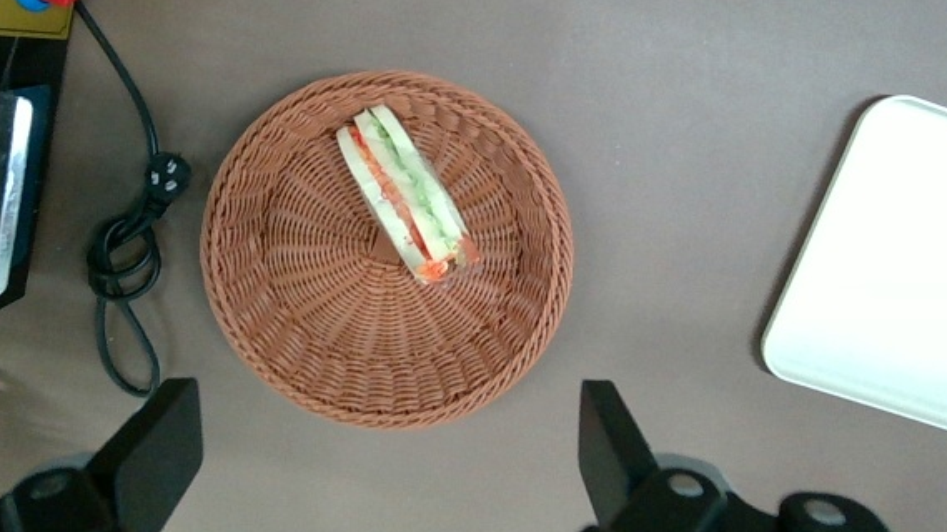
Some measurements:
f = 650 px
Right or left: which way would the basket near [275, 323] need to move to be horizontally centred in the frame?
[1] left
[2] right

[2]

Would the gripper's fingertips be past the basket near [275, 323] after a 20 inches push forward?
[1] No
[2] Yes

[2]

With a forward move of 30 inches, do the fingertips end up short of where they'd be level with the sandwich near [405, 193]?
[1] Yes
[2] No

[2]

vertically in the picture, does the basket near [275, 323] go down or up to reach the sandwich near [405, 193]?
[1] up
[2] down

[1]

